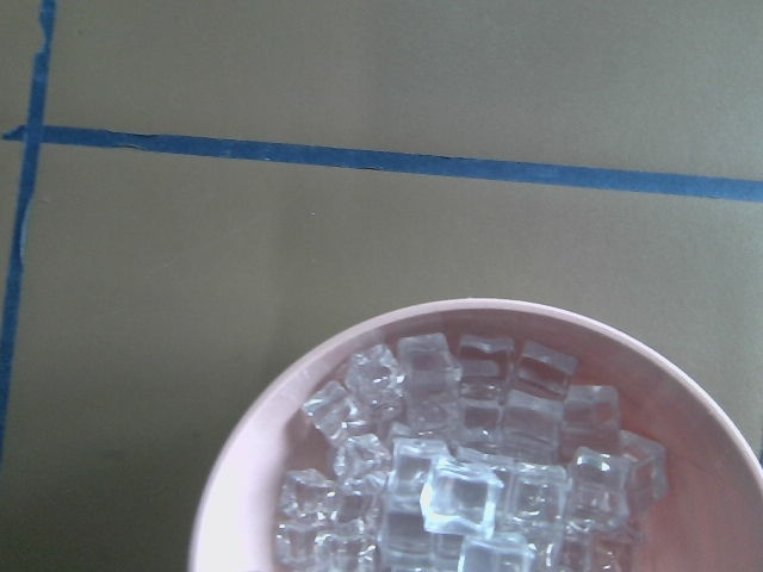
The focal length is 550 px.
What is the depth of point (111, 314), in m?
0.30
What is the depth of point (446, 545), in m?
0.23
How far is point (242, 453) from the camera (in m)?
0.20
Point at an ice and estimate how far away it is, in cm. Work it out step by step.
Location: (461, 491)
Endpoints: (422, 492), (495, 504)
Size in pixels = sqrt((495 - 422)^2 + (504 - 492)^2) = 74 px
Physical size: about 3.0 cm
Depth = focal length * physical size / size in pixels = 550 * 3.0 / 74 = 22.3 cm
